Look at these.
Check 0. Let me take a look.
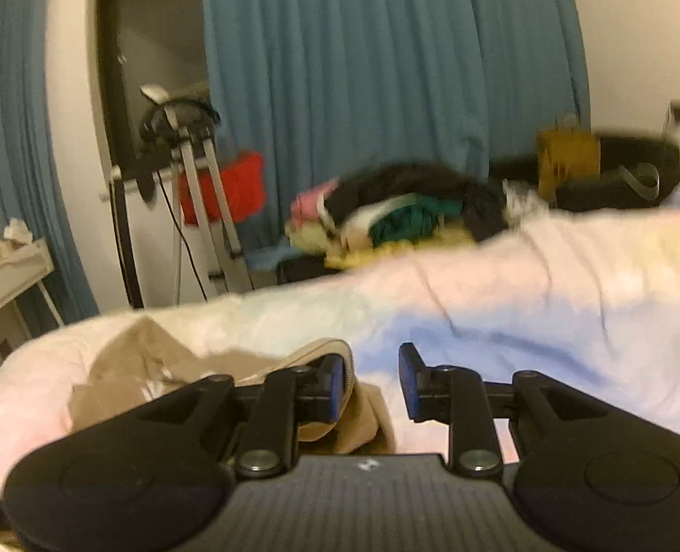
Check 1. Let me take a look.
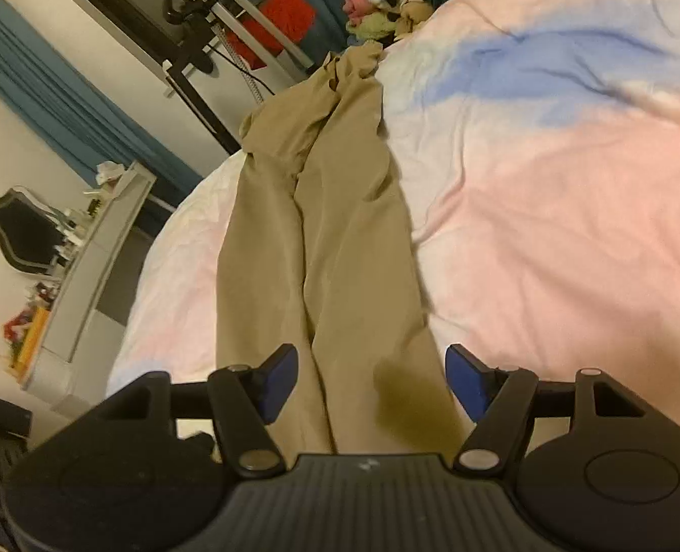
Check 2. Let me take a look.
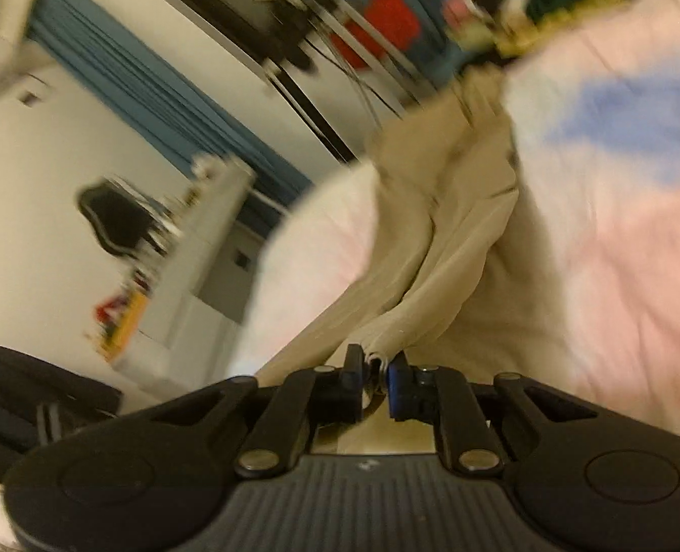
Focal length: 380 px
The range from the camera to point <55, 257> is 4 ft.
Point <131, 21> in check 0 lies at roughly 4 ft from the camera.
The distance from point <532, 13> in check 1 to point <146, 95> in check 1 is 6 ft.
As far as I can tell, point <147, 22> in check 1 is 5 ft from the camera.
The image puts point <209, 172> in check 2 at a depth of 6 ft.
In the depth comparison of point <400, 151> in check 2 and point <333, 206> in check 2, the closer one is point <400, 151> in check 2.
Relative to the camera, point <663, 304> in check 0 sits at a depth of 1 ft.
